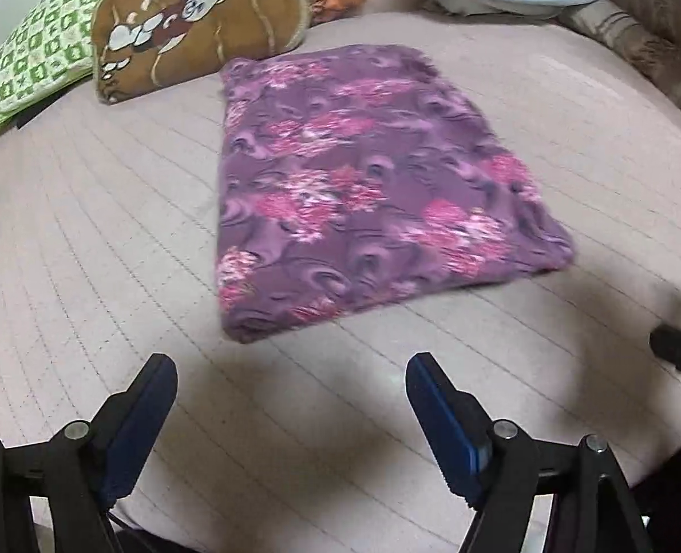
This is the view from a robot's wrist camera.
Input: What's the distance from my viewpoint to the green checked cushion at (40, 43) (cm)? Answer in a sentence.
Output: It's 38.8 cm away.
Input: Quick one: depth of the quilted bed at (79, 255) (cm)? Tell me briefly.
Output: Roughly 22.3 cm from the viewpoint.
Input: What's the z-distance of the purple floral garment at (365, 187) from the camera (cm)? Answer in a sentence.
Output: I'd say 21.9 cm.
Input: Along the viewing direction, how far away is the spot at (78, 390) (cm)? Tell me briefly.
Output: 15.8 cm.
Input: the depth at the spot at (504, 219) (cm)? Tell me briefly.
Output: 19.5 cm, roughly.
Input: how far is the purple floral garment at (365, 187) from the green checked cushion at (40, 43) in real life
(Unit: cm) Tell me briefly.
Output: About 75.3 cm, straight-line.
